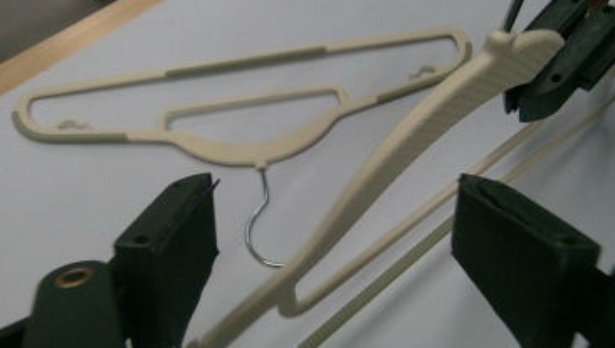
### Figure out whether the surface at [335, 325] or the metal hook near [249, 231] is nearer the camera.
The surface at [335, 325].

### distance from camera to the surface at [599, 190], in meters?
Approximately 0.243 m.

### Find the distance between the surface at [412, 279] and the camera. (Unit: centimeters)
Approximately 21.0 cm.

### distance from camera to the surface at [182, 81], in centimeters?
Approximately 32.9 cm.

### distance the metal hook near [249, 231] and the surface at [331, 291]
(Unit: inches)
Approximately 2.5 in.

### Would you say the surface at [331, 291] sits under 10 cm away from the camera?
No.

